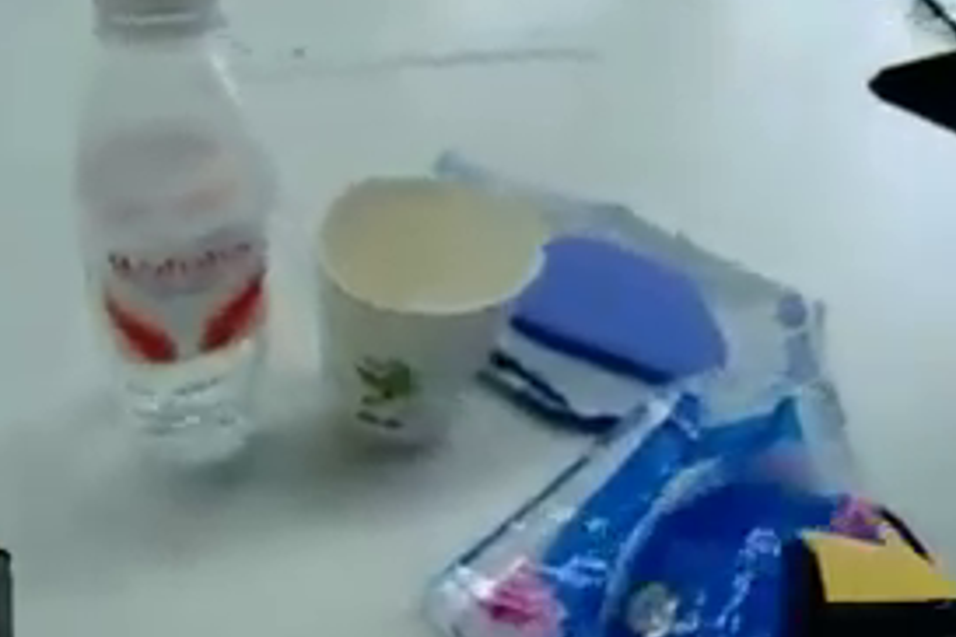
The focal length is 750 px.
The paper cup less wide than 1 inch?
no
Which is closer: the blue packet at (614, 610), the paper cup?
the blue packet
The paper cup — real length? Roughly is fine.
4 inches
